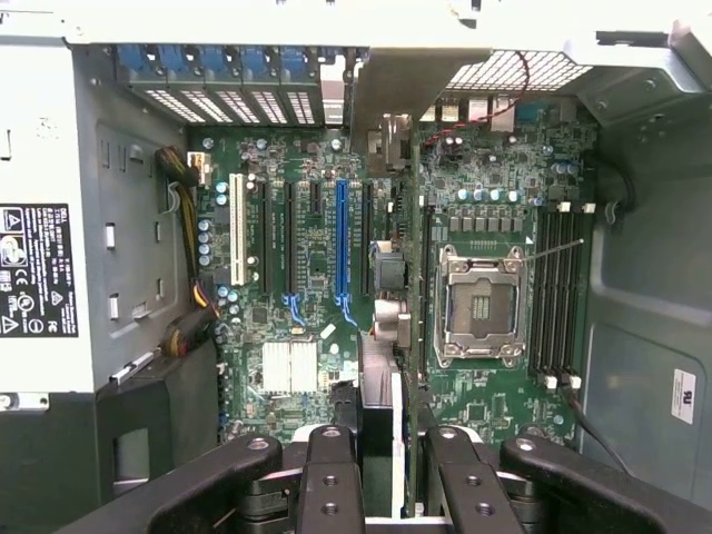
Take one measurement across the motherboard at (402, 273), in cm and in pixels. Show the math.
Physical span ≈ 31.1 cm
Endpoints: (207, 277), (585, 271)
Apparent span = √((585 − 207)² + (277 − 271)²) = 378 px
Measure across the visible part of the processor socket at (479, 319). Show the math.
Physical span ≈ 8.3 cm
Endpoints: (478, 357), (481, 258)
Apparent span = √((481 − 478)² + (357 − 258)²) = 99 px
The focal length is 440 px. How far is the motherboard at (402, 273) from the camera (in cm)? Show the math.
Depth = focal length × physical span ÷ apparent span = 440 × 31.1 ÷ 378 = 36.2 cm
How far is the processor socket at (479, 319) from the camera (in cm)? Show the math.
Depth = focal length × physical span ÷ apparent span = 440 × 8.3 ÷ 99 = 36.9 cm
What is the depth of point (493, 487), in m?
0.083
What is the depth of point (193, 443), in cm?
29.0
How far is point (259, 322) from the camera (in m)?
0.356
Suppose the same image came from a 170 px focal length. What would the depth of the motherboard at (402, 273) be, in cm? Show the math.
Depth = focal length × physical span ÷ apparent span = 170 × 31.1 ÷ 378 = 14.0 cm
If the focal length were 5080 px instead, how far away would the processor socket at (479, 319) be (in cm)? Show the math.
Depth = focal length × physical span ÷ apparent span = 5080 × 8.3 ÷ 99 = 425.9 cm
